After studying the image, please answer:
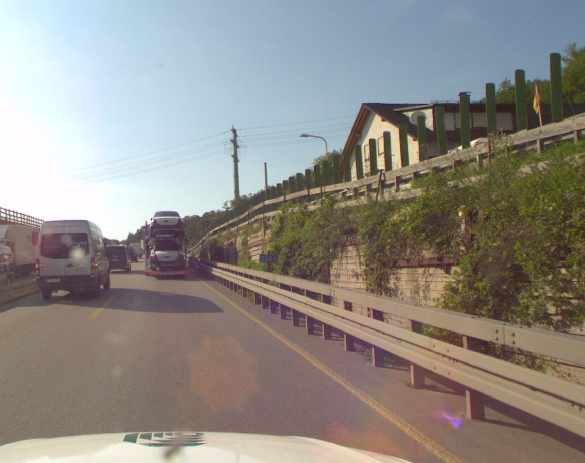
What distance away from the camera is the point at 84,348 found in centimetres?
708

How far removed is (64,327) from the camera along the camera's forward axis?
896cm

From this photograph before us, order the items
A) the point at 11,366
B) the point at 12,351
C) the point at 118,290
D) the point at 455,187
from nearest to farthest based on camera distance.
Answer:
the point at 11,366 → the point at 12,351 → the point at 455,187 → the point at 118,290

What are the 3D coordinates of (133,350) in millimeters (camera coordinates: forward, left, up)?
(7056, 2403, -1771)

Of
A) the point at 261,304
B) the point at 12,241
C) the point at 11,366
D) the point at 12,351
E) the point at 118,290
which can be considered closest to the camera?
the point at 11,366

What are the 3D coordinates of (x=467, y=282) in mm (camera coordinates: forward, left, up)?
(7640, -2235, -703)

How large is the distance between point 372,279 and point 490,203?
314 centimetres

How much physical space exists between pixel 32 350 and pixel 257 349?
3485mm

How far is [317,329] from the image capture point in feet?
31.6

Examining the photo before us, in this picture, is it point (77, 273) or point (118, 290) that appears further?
point (118, 290)

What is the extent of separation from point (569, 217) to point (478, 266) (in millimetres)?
1750

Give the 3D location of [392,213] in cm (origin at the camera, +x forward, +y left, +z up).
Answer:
(927, -155, 30)

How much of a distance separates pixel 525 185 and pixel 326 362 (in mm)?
3043

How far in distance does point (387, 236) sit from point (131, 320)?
5.39 meters

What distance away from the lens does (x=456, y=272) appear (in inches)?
306

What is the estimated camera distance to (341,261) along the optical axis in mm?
12144

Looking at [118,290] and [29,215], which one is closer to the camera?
[118,290]

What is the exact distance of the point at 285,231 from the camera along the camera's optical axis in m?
15.8

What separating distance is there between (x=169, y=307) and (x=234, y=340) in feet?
16.7

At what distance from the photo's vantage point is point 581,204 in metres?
5.99

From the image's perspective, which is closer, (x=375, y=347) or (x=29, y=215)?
(x=375, y=347)

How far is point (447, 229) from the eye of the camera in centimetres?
816

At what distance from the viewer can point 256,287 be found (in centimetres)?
1347
